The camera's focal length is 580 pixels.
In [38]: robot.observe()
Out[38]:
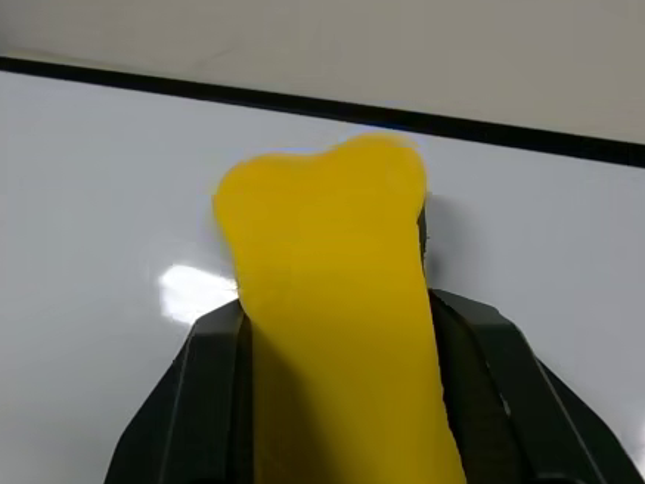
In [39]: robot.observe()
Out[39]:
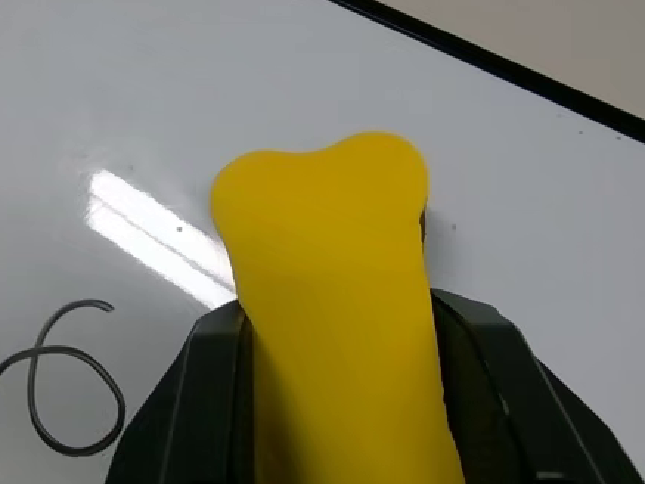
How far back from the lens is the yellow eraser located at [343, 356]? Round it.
The yellow eraser located at [343, 356] has a depth from the camera of 8 centimeters.
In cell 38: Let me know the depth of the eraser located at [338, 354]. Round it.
The camera sees the eraser located at [338, 354] at a depth of 9 centimeters.
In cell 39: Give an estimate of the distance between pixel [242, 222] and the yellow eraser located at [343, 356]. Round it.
The segment joining pixel [242, 222] and the yellow eraser located at [343, 356] has a length of 3 centimeters.
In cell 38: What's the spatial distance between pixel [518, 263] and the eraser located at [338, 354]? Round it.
The direct distance between pixel [518, 263] and the eraser located at [338, 354] works out to 4 centimeters.
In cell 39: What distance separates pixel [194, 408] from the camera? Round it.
The camera sees pixel [194, 408] at a depth of 7 centimeters.
